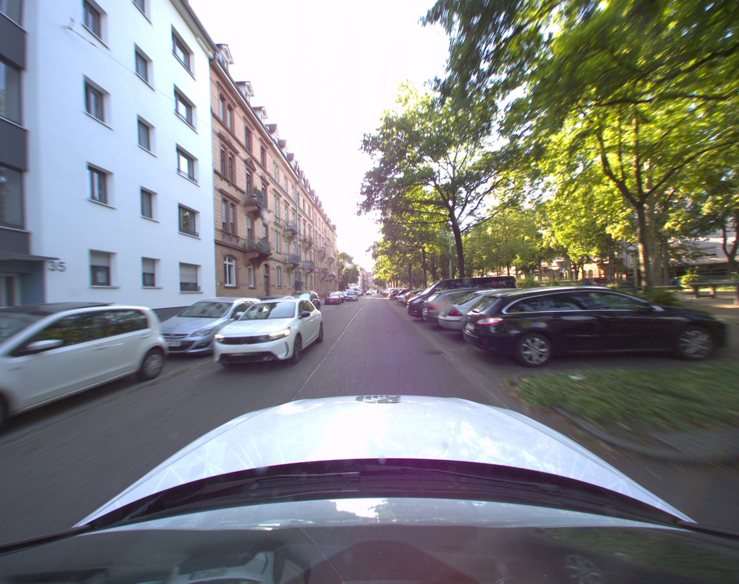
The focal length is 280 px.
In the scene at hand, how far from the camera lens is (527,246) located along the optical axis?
28437 mm

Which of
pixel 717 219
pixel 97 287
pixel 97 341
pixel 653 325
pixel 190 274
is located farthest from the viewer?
pixel 717 219

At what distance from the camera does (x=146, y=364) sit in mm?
5275

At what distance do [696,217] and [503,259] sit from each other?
27659 mm

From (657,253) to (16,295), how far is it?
1253 inches

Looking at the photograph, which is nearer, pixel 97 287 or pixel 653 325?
pixel 653 325

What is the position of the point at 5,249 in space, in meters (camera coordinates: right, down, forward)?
(-10.11, -1.11, 7.57)

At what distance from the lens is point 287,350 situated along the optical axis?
5.80 m

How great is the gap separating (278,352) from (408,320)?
9006 mm

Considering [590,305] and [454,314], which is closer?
[590,305]

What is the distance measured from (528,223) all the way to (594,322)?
96.4 ft

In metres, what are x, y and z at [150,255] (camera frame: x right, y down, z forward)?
(-9.78, -1.50, 12.07)

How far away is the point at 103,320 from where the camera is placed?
453 cm

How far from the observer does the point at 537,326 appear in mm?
5308

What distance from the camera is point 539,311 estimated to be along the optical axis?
5.39 metres

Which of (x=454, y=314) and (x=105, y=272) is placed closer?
(x=454, y=314)

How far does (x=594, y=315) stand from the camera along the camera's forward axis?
516 centimetres

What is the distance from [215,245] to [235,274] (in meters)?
3.09

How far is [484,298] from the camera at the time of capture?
6144 millimetres

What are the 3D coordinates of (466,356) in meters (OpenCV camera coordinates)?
(2.07, 1.48, 6.25)

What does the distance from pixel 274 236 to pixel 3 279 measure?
1990 cm

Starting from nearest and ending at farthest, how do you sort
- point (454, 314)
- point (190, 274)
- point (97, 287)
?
point (454, 314) → point (97, 287) → point (190, 274)

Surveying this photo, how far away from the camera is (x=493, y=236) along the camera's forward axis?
32.2 m
